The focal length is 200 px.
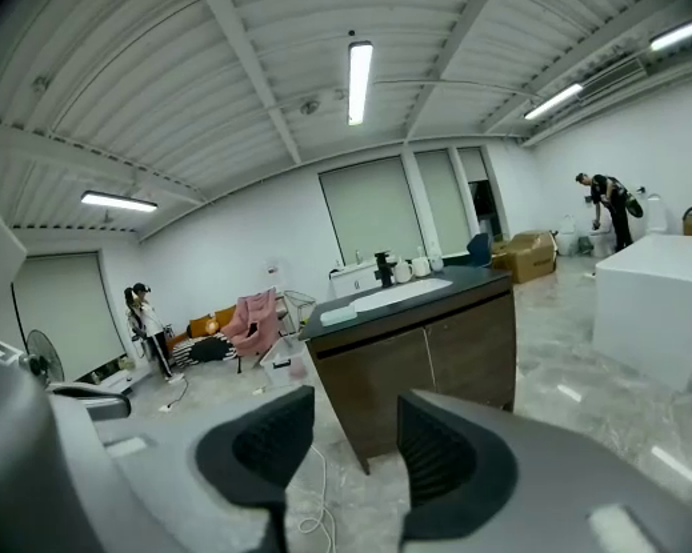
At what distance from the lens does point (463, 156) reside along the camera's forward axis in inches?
137.77

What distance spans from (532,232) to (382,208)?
2582 mm

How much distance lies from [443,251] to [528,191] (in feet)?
8.456

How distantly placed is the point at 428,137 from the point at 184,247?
5.034m

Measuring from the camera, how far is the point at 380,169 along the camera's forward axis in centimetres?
352.9

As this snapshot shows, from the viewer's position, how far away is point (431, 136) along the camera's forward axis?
311.5 cm

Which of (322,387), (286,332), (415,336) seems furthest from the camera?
(286,332)

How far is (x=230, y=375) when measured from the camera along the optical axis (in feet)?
7.317

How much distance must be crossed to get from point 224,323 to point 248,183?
2537mm

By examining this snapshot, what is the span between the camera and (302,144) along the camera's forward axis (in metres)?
2.918

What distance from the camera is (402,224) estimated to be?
3584mm

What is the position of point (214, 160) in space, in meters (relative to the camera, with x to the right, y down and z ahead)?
(-1.932, -1.714, 2.480)

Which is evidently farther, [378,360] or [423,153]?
[423,153]

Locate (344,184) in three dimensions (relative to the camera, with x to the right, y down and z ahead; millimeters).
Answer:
(-35, -1682, 3531)

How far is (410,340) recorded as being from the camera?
2.035ft

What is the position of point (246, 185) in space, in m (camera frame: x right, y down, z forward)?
(-1.783, -1.628, 3.282)

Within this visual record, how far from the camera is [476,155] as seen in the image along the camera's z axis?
3.491 m

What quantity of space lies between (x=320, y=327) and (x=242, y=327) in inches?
87.76

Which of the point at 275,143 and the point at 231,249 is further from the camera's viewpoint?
the point at 231,249

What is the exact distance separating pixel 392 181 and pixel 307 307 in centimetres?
275.6

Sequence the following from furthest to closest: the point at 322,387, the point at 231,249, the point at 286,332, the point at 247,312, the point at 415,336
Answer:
the point at 231,249 → the point at 286,332 → the point at 247,312 → the point at 322,387 → the point at 415,336

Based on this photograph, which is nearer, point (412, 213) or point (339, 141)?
point (339, 141)

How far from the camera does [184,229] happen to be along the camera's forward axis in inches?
133.27
